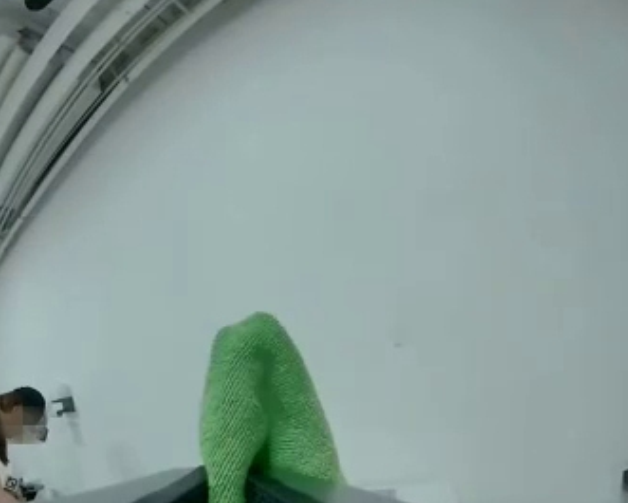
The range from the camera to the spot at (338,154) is 0.901 metres.
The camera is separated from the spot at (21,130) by 1.080 metres.
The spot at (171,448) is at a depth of 0.836 metres.
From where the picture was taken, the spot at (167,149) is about 1.155 metres away.
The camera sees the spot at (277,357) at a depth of 0.102 metres.
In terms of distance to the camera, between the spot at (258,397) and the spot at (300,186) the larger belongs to the spot at (300,186).
